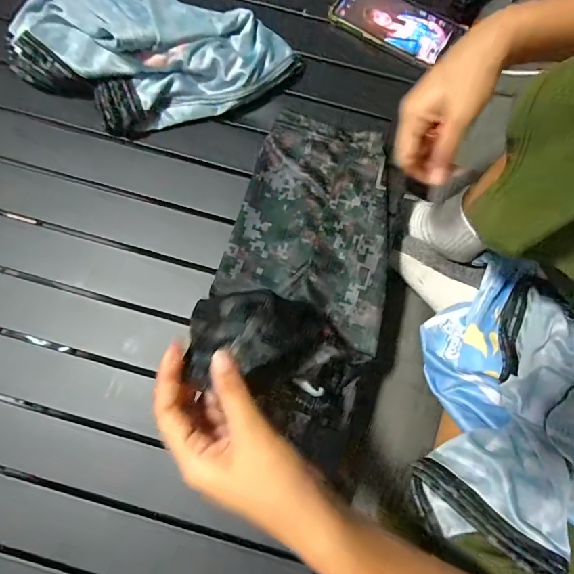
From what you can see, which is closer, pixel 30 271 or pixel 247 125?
pixel 30 271

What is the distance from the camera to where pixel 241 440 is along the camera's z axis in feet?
0.797

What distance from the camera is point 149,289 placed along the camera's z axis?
0.435 m

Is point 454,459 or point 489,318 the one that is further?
point 489,318

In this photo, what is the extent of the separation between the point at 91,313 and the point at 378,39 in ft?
1.510

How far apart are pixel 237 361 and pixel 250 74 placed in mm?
333

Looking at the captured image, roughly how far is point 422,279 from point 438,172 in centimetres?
16.3

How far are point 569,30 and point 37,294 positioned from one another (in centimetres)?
51.3

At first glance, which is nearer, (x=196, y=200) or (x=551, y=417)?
(x=551, y=417)

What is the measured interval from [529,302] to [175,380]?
375 millimetres

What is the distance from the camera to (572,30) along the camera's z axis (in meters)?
0.270

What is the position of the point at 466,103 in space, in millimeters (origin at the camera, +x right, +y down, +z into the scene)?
(139, -142, 304)

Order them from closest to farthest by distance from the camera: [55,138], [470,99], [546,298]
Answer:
[470,99]
[546,298]
[55,138]

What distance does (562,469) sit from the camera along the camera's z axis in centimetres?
34.0

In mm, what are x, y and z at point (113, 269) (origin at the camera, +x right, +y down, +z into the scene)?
(-182, -19, 445)

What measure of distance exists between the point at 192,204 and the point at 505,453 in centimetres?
39.7

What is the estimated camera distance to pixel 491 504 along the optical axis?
12.91 inches

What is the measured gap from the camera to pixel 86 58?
455 millimetres

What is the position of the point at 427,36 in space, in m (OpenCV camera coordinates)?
(0.175, -0.311, 0.488)

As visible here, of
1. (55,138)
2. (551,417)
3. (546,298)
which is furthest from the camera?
(55,138)

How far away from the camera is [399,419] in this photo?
1.575 feet

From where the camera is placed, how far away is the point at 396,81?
49.3cm

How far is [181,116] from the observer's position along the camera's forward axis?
0.472 m
